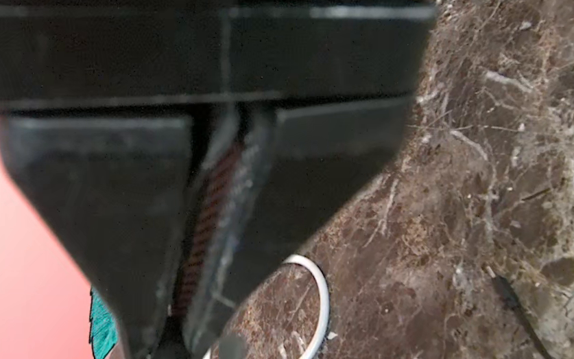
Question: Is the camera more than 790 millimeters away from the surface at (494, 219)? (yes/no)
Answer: No

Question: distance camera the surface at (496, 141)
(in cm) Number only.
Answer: 37.9

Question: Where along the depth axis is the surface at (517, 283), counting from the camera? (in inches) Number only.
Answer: 12.7

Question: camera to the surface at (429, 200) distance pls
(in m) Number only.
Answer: 0.391

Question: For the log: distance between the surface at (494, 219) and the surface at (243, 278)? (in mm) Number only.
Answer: 309

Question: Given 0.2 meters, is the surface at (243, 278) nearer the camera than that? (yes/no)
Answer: Yes

